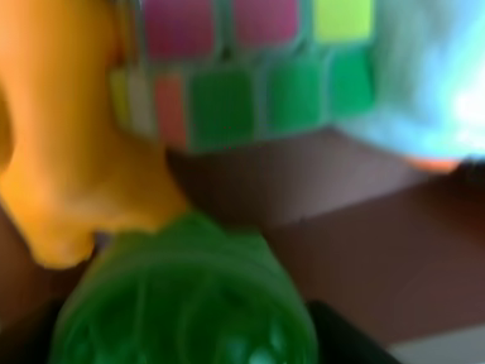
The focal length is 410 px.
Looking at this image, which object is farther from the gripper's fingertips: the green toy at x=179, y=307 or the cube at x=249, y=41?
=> cube
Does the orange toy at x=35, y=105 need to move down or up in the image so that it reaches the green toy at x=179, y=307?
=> down
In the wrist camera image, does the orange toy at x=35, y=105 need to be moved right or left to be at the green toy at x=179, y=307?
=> right
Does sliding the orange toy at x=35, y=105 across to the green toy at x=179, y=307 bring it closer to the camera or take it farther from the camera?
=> closer
